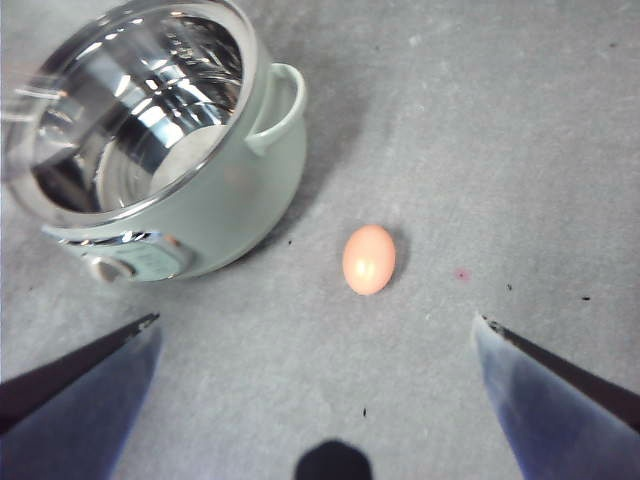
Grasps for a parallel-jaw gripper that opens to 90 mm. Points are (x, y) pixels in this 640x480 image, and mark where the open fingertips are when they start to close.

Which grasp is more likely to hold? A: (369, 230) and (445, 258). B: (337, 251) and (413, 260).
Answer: B

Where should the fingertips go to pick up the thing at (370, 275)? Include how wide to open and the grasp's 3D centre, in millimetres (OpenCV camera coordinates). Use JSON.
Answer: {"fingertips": [[337, 263], [409, 265]], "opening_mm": 63, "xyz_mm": [38, 22, 383]}

